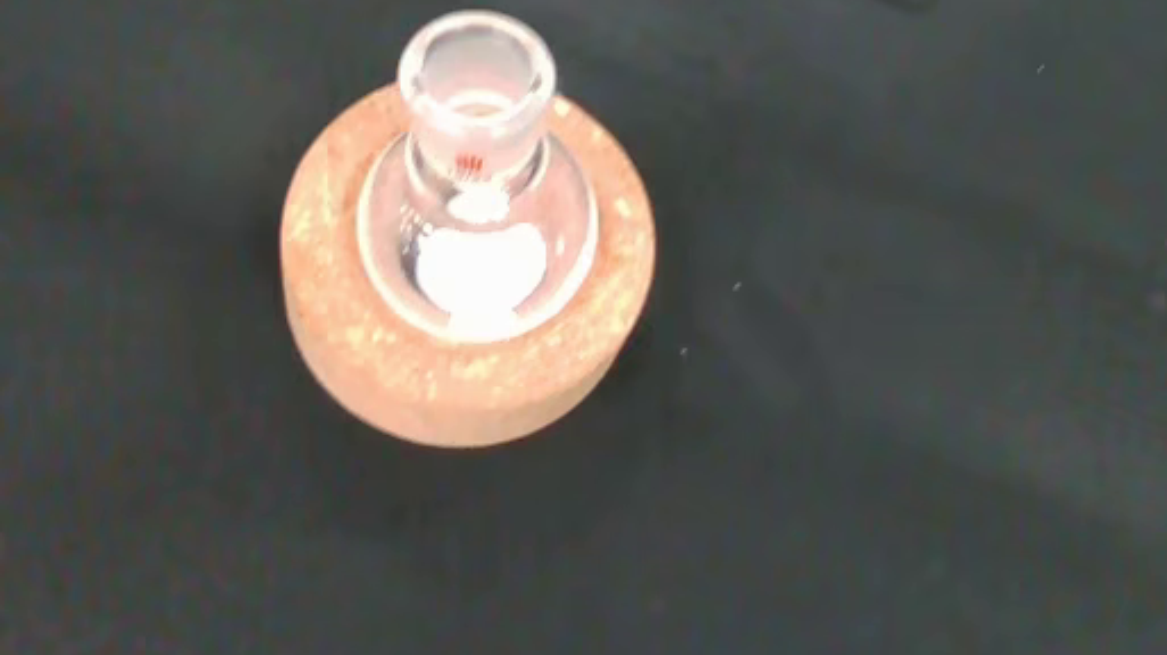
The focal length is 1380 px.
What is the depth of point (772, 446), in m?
0.33
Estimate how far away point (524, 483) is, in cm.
31.2
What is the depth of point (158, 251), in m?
0.31
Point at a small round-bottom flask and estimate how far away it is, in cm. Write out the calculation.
Position in the image: (472, 244)
Edges: (327, 388), (594, 121)
Span in the image = sqrt((594 - 327)^2 + (388 - 121)^2) = 378 px
Real span: about 8.3 cm
Distance from the camera = focal length * real span / span in the image = 1380 * 8.3 / 378 = 30.3 cm
